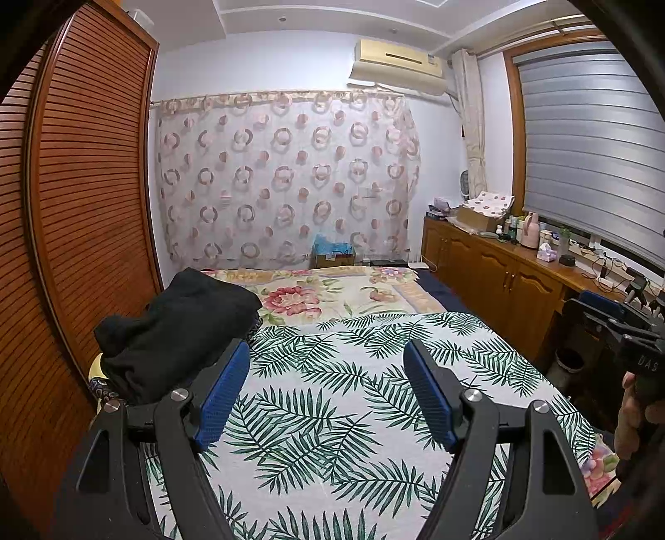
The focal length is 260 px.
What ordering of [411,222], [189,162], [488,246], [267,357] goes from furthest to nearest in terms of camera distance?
[411,222]
[189,162]
[488,246]
[267,357]

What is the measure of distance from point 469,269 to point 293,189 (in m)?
1.478

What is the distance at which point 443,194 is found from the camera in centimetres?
214.4

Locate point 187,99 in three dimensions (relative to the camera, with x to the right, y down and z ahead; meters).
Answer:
(-1.122, -1.454, 1.461)

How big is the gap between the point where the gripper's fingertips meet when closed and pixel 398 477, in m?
0.223

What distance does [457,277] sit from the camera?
1.831 metres

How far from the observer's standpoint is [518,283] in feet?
3.957

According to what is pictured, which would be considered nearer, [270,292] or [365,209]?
[270,292]

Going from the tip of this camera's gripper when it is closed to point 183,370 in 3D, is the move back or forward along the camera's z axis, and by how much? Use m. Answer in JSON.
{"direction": "forward", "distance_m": 0.122}

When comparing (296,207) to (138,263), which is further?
(296,207)

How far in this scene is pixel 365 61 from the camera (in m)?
1.456

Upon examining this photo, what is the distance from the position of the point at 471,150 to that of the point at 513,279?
1223 millimetres

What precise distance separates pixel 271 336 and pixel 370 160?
188.3cm

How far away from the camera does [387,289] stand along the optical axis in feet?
4.297

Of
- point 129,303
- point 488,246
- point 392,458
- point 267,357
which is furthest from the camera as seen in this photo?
point 488,246

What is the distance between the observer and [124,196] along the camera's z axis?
30.27 inches

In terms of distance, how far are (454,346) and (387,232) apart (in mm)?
1845

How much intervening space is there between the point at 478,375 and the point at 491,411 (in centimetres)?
38.4

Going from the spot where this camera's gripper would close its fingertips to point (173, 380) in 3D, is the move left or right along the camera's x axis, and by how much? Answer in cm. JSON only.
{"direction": "left", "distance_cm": 17.1}

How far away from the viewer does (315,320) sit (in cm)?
103.2

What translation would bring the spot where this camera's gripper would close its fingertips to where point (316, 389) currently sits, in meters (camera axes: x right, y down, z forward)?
(-0.015, 0.126, 0.225)

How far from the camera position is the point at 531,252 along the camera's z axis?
4.067 ft

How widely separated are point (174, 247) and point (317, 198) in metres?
1.277

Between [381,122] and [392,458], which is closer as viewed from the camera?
[392,458]

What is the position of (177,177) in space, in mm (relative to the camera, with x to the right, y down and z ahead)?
(-1196, -828, 1691)

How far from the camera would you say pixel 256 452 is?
25.0cm

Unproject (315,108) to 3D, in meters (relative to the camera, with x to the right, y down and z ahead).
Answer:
(-0.090, -1.363, 1.707)
